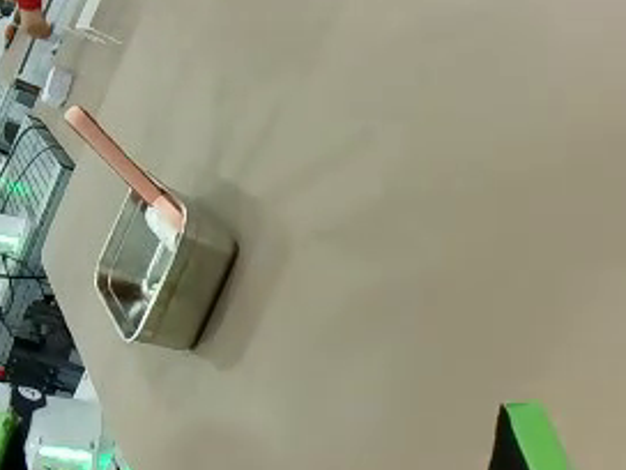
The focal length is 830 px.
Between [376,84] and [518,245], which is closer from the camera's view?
[518,245]

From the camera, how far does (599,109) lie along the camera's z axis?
1.348 ft

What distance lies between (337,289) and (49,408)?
2.453 feet

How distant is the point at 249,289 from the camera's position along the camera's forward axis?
0.65 metres

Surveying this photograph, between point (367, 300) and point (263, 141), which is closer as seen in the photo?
point (367, 300)

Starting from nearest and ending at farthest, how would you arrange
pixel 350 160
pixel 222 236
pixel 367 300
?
pixel 367 300 < pixel 350 160 < pixel 222 236

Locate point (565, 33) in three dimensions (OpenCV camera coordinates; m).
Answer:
(0.143, -0.113, 0.450)

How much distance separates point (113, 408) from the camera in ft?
2.65

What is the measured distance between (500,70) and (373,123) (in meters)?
0.12

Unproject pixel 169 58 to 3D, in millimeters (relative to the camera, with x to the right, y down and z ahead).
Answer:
(-184, -226, 1049)

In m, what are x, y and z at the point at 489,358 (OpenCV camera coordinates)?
(0.090, 0.063, 0.420)

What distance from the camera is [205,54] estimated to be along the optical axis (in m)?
0.94

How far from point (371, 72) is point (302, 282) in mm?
164

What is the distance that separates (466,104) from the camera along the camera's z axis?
50.6 cm

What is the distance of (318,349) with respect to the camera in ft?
1.80

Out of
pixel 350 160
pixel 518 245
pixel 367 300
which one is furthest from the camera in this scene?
pixel 350 160

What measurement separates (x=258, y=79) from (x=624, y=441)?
541 millimetres

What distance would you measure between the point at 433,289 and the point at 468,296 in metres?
0.03

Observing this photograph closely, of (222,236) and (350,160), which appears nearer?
(350,160)

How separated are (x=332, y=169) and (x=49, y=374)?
193.5cm

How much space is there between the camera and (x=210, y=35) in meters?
0.95

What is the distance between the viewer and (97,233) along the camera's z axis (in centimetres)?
105.2

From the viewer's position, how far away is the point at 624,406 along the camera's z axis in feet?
1.12
